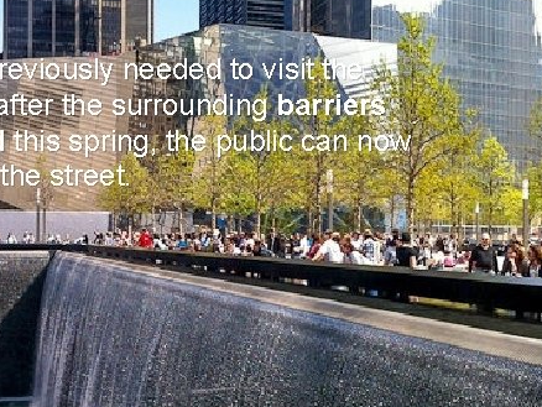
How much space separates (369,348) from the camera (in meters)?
3.83

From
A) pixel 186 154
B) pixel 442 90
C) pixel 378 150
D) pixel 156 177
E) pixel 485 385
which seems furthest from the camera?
pixel 156 177

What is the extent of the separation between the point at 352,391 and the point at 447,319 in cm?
147

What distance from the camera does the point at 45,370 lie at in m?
15.9

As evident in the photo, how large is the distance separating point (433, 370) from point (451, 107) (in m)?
28.6

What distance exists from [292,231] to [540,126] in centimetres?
3992

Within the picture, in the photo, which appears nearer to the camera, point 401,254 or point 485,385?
point 485,385

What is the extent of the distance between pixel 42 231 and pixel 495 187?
34.3m

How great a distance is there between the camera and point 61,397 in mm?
12920

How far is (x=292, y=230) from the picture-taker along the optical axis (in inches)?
3108

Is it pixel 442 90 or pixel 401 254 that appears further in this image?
pixel 442 90

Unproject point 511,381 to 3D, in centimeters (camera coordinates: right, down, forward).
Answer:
(73, 54, 276)

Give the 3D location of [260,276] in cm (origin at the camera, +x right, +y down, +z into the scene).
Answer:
(-14, 98, 1222)

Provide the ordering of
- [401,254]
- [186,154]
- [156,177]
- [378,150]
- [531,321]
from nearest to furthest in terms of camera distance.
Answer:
[531,321] → [401,254] → [378,150] → [186,154] → [156,177]

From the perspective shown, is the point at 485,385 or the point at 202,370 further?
the point at 202,370

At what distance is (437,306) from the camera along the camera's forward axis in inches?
265

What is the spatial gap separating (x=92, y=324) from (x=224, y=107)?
68592mm

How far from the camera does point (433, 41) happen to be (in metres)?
30.6

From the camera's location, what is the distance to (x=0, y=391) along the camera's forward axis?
59.4 feet

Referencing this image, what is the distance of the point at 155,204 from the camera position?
64030 mm

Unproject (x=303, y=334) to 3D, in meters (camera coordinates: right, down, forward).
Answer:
(0.17, 0.67, 4.65)

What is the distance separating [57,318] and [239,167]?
33.4 meters

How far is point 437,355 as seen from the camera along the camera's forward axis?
3296mm
